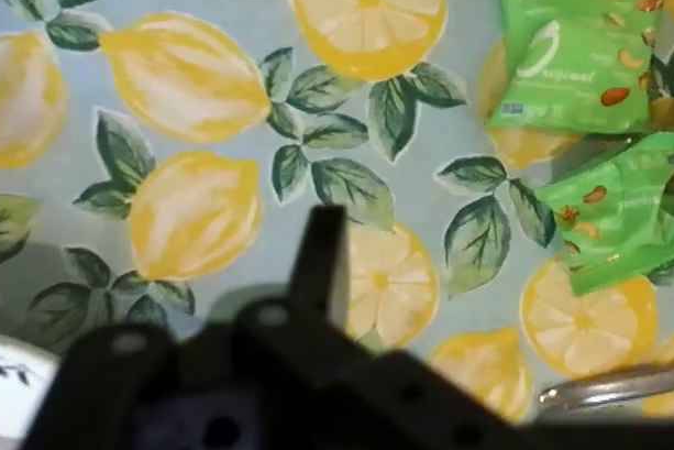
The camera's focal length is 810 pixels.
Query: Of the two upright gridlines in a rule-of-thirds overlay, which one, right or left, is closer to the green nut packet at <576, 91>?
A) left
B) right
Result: B
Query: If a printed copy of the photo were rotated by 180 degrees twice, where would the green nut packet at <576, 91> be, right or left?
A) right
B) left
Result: A
